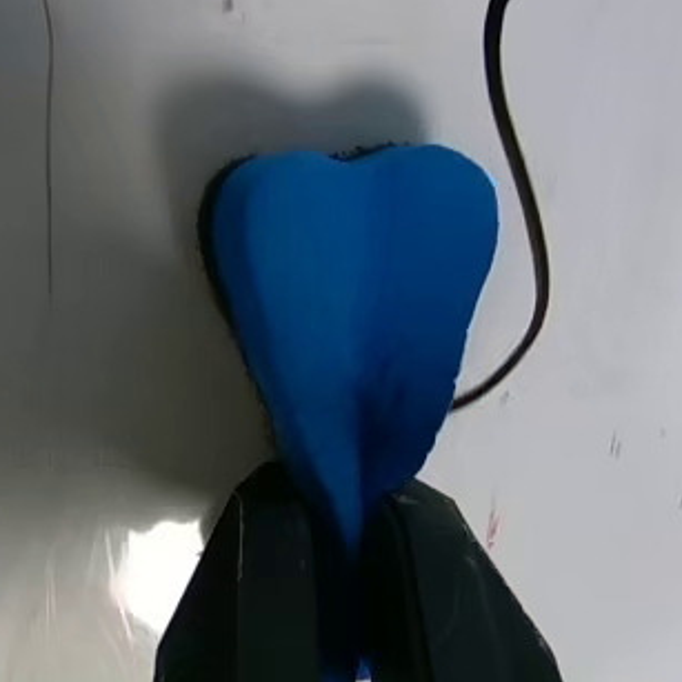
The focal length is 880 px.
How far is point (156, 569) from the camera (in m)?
0.132
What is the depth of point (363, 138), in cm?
11.7
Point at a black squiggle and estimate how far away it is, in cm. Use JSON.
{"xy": [540, 263], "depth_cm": 13.6}
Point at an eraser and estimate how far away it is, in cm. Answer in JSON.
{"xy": [354, 305], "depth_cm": 10.7}
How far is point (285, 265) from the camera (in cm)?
10.3
